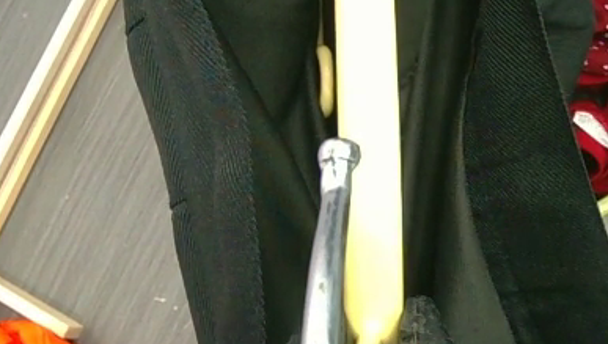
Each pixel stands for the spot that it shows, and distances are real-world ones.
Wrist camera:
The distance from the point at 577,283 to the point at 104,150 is 22.1 inches.
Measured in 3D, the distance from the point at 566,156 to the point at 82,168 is 22.8 inches.
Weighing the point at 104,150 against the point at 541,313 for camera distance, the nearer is the point at 541,313.
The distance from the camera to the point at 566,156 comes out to 6.9 inches.
